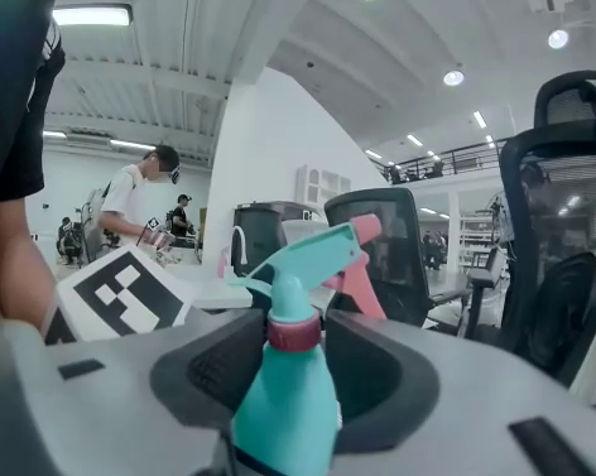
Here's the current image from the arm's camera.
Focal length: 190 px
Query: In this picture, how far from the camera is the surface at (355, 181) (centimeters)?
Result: ~351.8 cm.
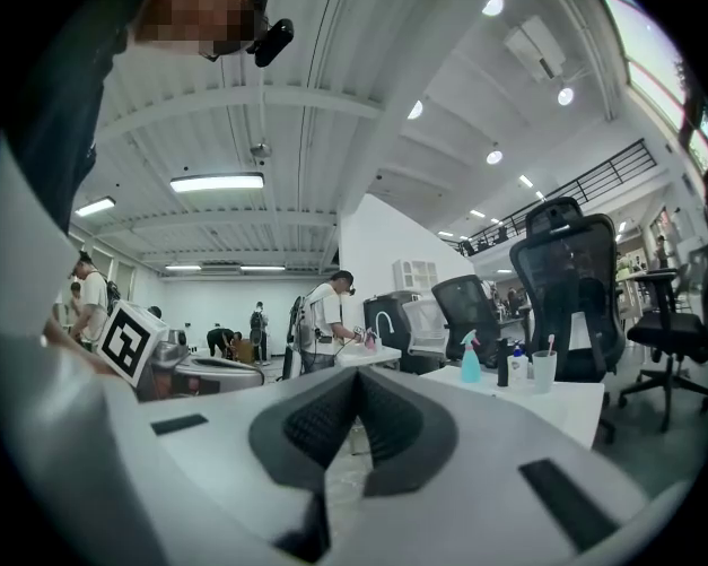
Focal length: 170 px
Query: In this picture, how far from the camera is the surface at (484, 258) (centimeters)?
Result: ~501.2 cm.
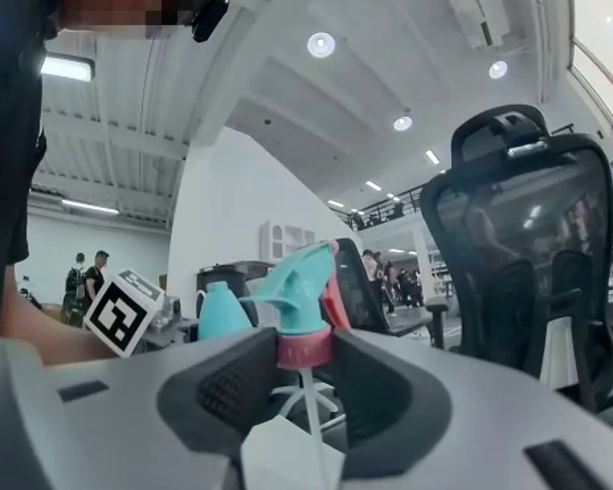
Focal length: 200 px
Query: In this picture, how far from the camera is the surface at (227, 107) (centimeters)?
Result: ~145.2 cm.
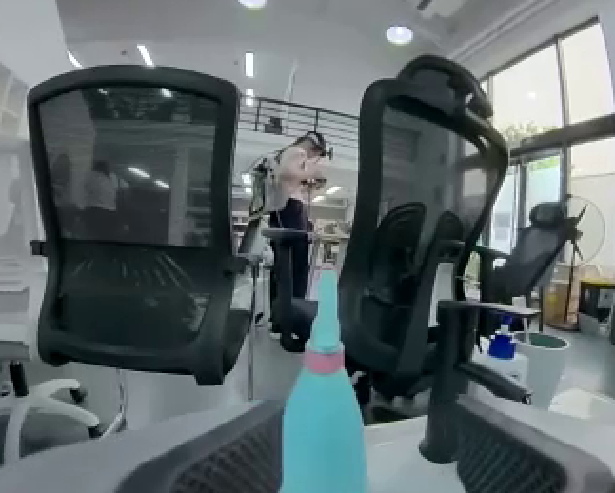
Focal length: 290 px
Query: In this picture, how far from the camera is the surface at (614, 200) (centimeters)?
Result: ~236.6 cm.
